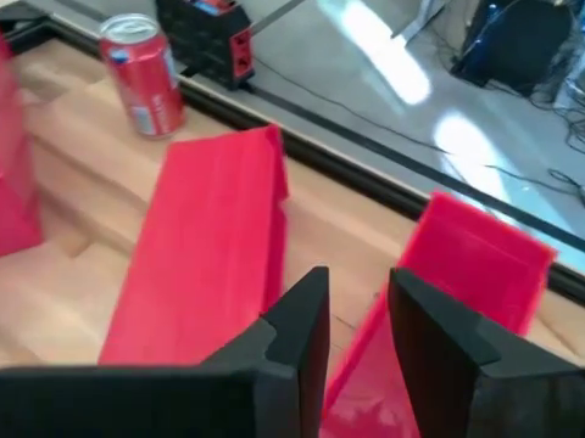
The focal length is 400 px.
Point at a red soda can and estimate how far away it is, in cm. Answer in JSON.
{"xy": [135, 50], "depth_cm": 38.5}
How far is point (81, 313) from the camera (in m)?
0.345
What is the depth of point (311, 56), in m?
2.300
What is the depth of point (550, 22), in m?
2.019
